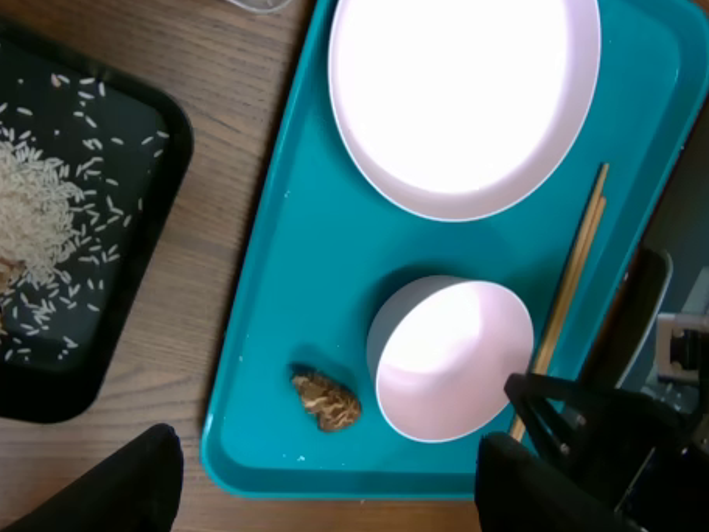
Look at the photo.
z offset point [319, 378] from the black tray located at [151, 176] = 7 centimeters
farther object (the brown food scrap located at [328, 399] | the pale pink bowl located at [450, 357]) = The pale pink bowl
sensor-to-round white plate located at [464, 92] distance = 33 centimeters
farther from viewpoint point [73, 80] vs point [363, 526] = Point [363, 526]
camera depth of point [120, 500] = 7 centimeters
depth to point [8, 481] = 30 centimeters
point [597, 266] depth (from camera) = 42 centimeters
